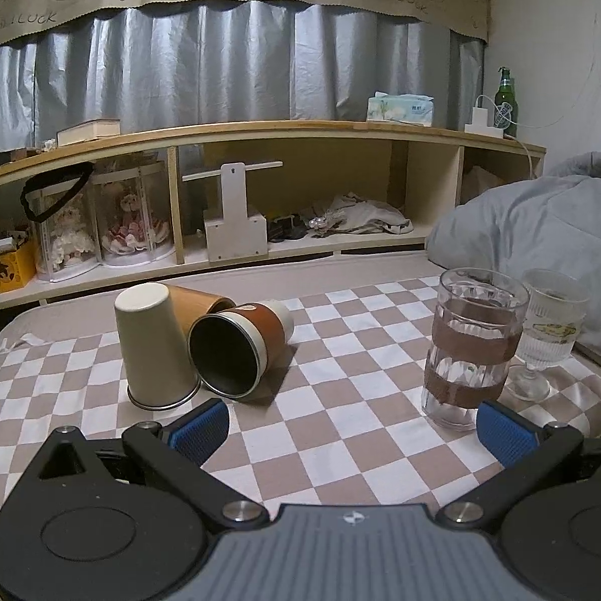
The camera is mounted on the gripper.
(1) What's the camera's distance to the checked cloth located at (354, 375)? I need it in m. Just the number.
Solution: 0.390
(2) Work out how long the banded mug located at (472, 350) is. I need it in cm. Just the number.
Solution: 14.2
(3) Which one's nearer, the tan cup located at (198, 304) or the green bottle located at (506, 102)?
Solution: tan cup
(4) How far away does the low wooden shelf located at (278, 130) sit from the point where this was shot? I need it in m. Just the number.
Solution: 0.691
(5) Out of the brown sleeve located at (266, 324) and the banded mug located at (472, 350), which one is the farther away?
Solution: brown sleeve
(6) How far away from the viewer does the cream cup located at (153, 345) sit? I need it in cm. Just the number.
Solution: 30.7
